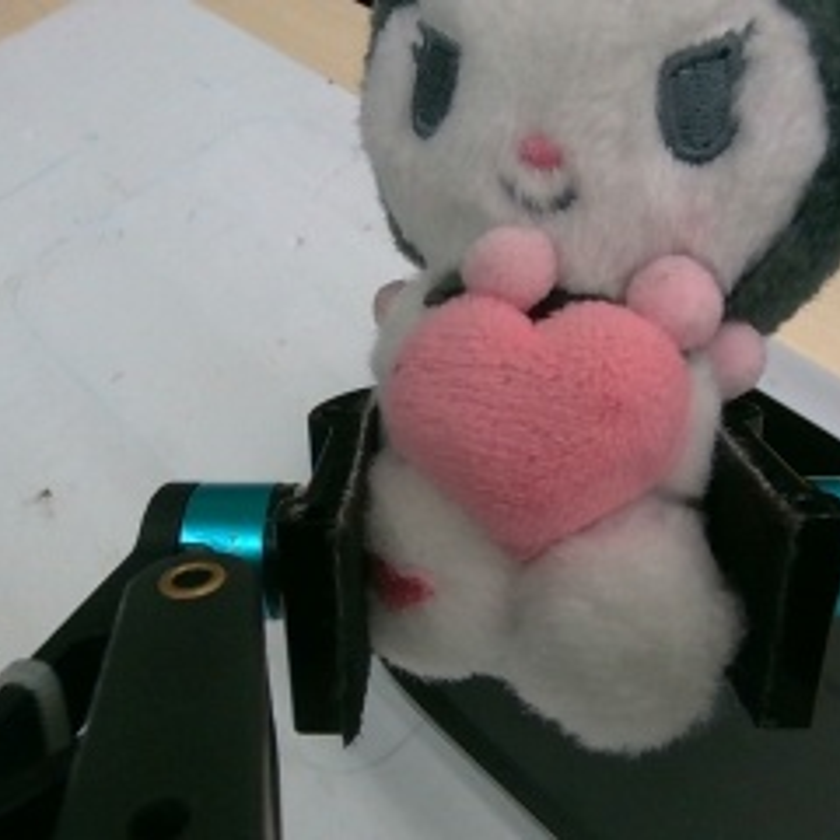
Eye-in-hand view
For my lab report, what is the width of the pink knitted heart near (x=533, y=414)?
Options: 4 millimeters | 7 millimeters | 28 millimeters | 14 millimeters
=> 28 millimeters
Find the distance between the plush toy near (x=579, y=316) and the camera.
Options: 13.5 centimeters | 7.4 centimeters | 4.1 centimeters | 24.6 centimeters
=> 7.4 centimeters
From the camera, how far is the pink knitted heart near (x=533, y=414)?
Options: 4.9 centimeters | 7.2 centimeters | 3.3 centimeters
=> 7.2 centimeters
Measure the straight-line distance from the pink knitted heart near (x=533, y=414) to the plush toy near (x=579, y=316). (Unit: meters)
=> 0.011 meters
